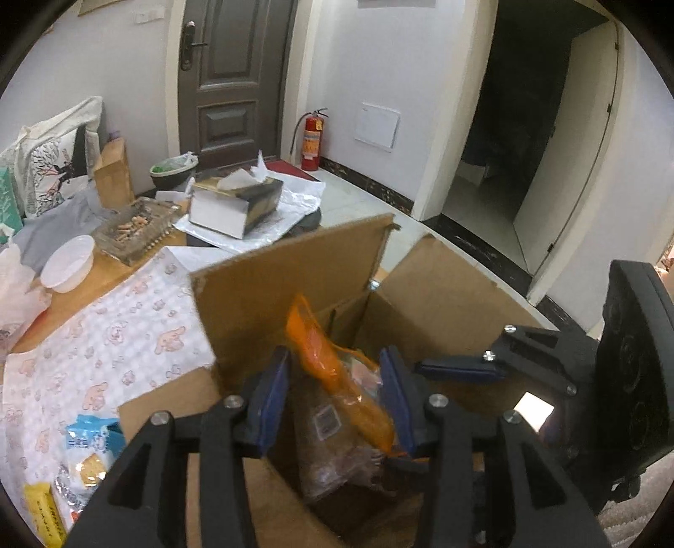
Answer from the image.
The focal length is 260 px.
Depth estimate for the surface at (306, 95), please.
158.3 centimeters
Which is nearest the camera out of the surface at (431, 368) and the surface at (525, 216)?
the surface at (431, 368)
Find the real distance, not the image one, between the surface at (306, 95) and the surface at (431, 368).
211.0 centimeters
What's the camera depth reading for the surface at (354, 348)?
25.0 centimeters
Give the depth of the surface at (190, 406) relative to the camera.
11.6 centimeters
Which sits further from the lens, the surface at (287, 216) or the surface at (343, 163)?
the surface at (343, 163)
